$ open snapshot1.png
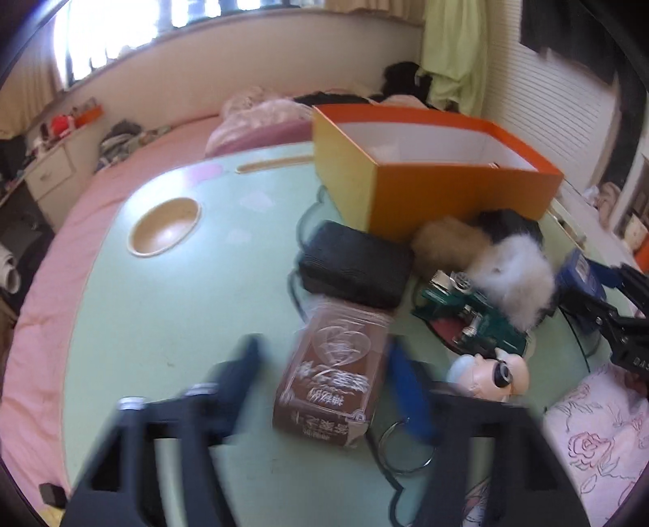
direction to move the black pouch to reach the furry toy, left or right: right
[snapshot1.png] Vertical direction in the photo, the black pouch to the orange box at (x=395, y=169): up.
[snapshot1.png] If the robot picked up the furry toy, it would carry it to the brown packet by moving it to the left in the frame.
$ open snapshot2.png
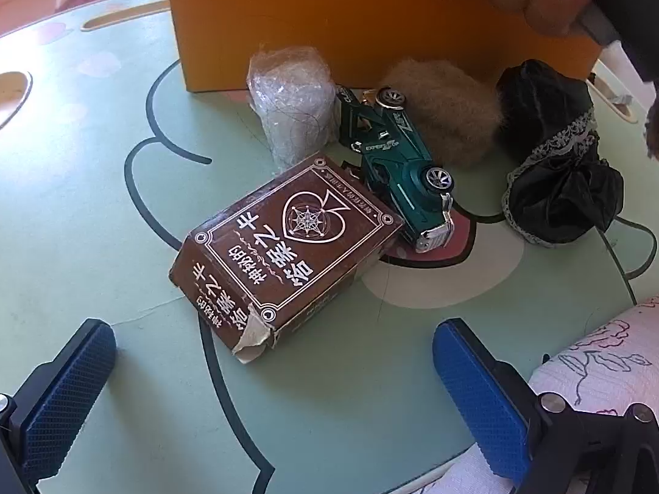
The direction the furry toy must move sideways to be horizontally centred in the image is left.
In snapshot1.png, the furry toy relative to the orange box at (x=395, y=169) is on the right.
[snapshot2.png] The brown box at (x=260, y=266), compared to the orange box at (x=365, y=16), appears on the left side in the image.
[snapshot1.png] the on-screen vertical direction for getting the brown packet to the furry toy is up
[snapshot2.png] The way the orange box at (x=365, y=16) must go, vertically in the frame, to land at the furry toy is down.
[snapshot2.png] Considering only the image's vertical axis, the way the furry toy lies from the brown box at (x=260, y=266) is up.
